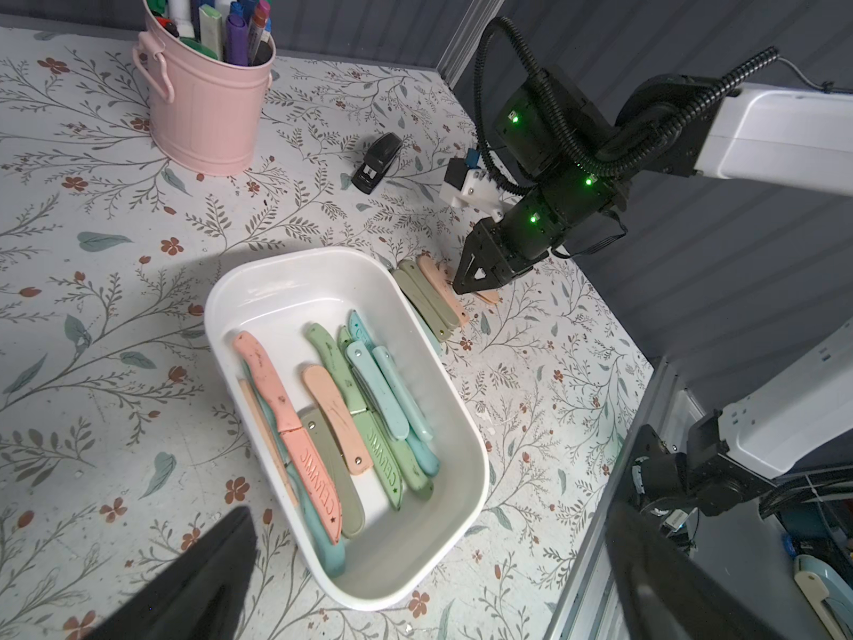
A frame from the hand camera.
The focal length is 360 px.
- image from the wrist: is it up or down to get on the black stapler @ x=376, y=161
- Up.
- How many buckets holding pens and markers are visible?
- There is one bucket holding pens and markers.
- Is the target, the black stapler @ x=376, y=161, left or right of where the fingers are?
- Left.
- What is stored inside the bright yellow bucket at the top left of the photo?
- The bucket at the top left is pink rather than yellow, and it holds pens and markers.
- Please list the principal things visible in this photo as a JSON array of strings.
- ["white tray", "pastel folding knives", "pink bucket", "pens and markers", "small black stapler", "robot arms", "floral table covering"]
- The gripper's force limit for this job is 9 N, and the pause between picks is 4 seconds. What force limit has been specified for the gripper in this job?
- The specified force limit for the gripper is 9 N.
